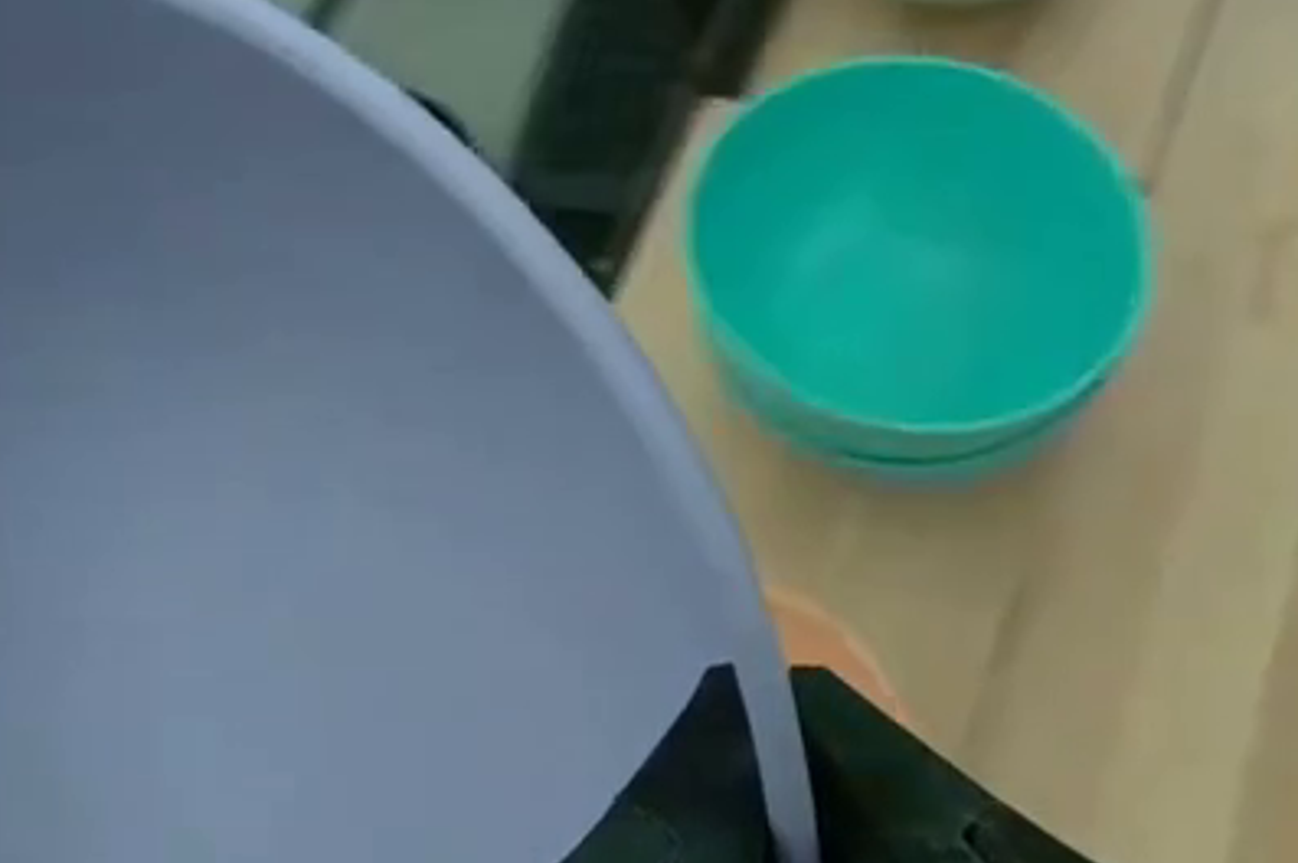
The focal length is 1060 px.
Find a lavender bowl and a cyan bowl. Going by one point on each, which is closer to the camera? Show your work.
Lavender bowl: pixel (132, 527), depth ≈ 13.8 cm
Cyan bowl: pixel (913, 259), depth ≈ 40.7 cm
Depths: 13.8 < 40.7
Closer: lavender bowl
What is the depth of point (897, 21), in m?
0.528
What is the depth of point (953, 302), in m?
0.401
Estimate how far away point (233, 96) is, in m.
0.100
